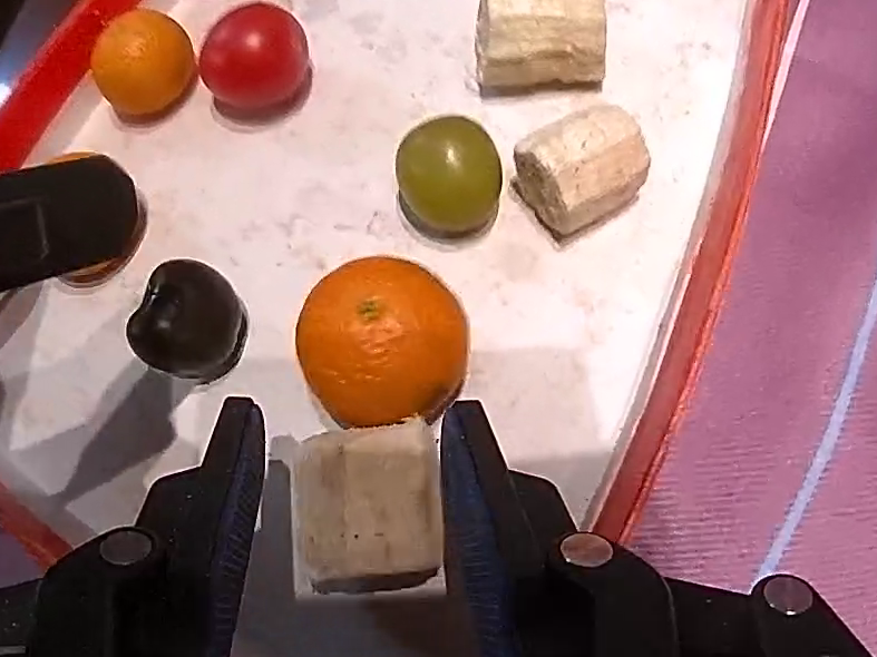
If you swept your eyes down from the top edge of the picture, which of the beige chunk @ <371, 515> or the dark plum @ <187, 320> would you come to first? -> the dark plum
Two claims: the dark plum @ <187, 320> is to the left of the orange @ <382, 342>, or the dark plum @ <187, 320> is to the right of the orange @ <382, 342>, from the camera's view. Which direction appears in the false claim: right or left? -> right
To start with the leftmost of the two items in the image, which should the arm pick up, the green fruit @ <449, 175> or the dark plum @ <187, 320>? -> the dark plum
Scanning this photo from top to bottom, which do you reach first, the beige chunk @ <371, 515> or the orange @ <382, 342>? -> the orange
